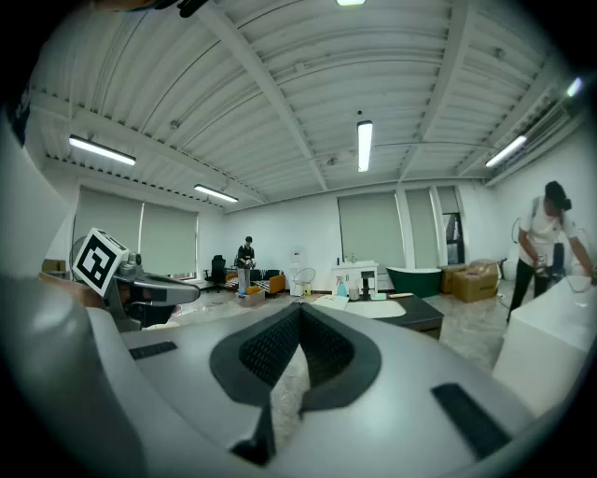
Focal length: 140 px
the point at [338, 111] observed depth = 1.42 meters
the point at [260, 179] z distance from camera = 3.09 meters
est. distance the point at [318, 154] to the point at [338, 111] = 0.92 meters
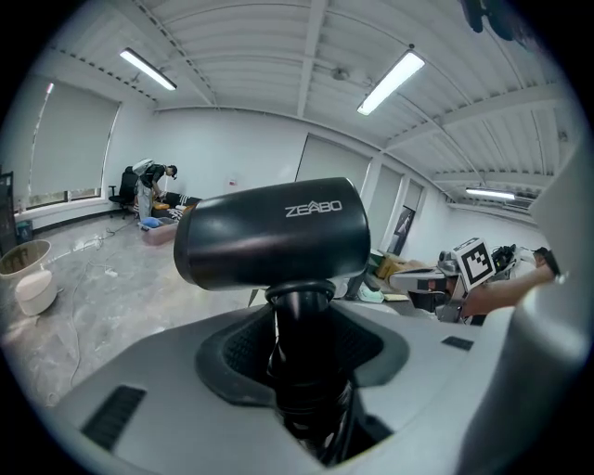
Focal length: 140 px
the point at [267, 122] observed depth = 2.32 meters
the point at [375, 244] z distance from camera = 3.25 meters
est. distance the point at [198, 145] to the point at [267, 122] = 1.55 meters
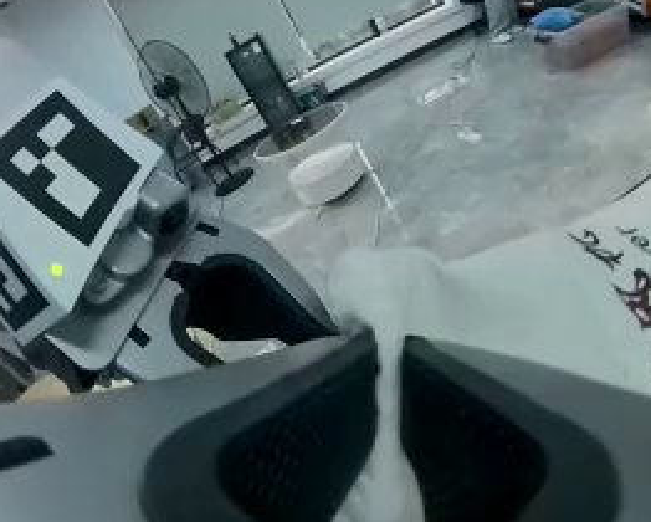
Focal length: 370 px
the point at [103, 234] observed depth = 0.14 meters
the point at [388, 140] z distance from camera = 2.41 meters
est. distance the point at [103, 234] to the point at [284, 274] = 0.10 meters
